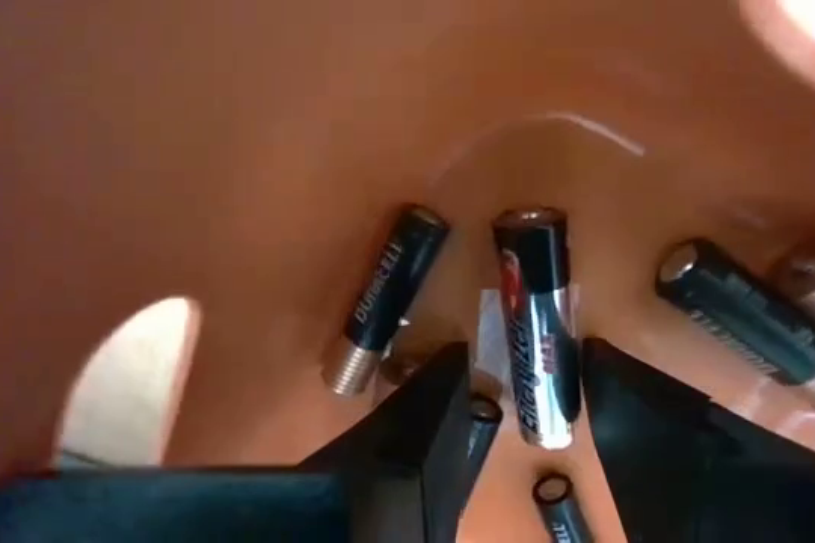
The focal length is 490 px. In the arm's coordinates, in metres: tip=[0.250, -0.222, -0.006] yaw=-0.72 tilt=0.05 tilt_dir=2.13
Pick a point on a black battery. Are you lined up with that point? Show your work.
Black battery: at (538, 326)
Where the gripper would land: (524, 358)
Offset right in the picture ≈ 0.002 m
Offset up in the picture ≈ 0.015 m
Picture right, in the arm's axes = (cos(yaw), sin(yaw)) = (cos(-0.72), sin(-0.72)) = (0.752, -0.659)
Picture up, in the arm's axes = (-sin(yaw), cos(yaw)) = (0.659, 0.752)
Move = offset right · picture right + offset up · picture up = 0.002 · (0.752, -0.659) + 0.015 · (0.659, 0.752) = (0.011, 0.010) m
Goal = tip + move = (0.250, -0.222) + (0.011, 0.010) = (0.261, -0.212) m
Distance to move = √(0.011² + 0.010²) = 0.015 m
Lined up (within 0.02 m)? 0.015 < 0.02, so yes
